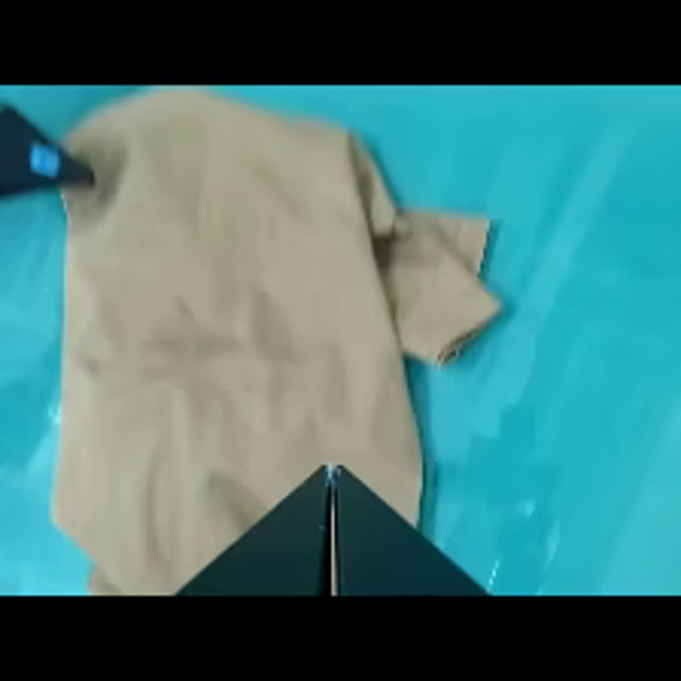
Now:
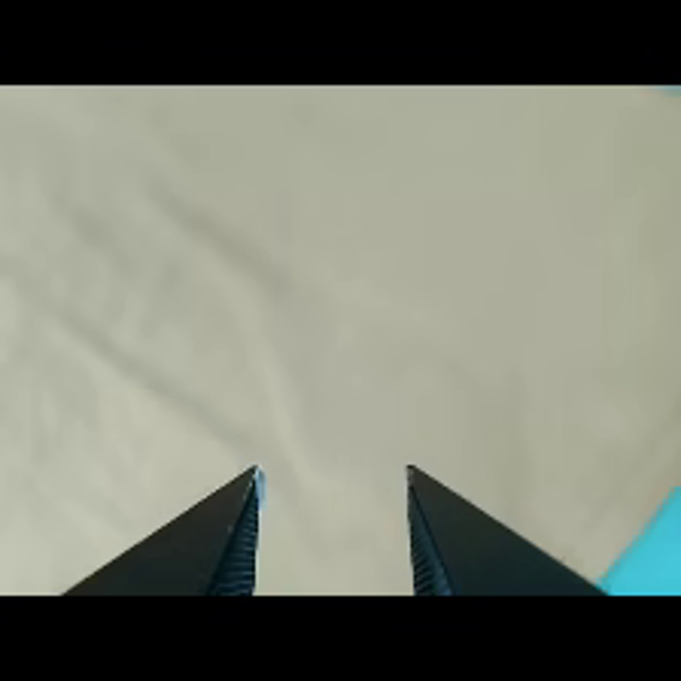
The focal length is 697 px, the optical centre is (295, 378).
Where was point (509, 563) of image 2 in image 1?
on the gripper
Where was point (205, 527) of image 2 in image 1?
on the gripper
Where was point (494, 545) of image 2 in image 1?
on the gripper
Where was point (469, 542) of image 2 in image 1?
on the gripper
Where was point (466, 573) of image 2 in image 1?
on the gripper
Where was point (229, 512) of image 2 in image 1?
on the gripper
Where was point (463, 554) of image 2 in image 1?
on the gripper
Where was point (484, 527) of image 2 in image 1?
on the gripper
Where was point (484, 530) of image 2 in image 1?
on the gripper
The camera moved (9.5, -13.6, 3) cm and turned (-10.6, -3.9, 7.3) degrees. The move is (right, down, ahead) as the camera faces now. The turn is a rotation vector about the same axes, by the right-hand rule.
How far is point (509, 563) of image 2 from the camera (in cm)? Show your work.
Match in image 1: it moves with the camera, so can't triangulate
Depth ~ 11.7 cm
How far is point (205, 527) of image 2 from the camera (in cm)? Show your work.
Match in image 1: it moves with the camera, so can't triangulate
Depth ~ 12.8 cm
